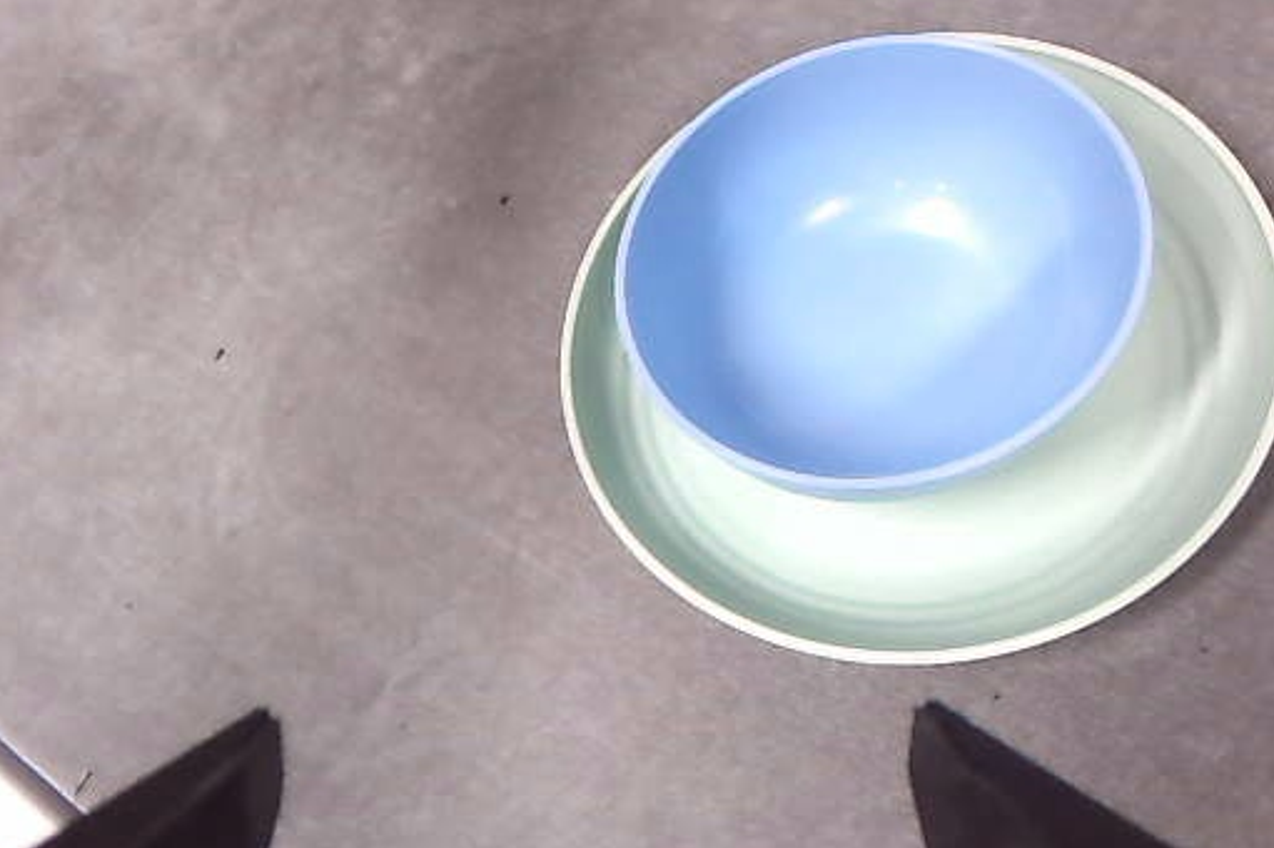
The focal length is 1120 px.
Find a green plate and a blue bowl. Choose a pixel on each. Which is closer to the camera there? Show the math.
Green plate: pixel (1001, 562), depth ≈ 31.0 cm
Blue bowl: pixel (883, 265), depth ≈ 36.0 cm
Compare the depths: 31.0 < 36.0
Answer: green plate
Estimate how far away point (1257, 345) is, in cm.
30.0
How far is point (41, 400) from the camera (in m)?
0.442
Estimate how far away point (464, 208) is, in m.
0.417
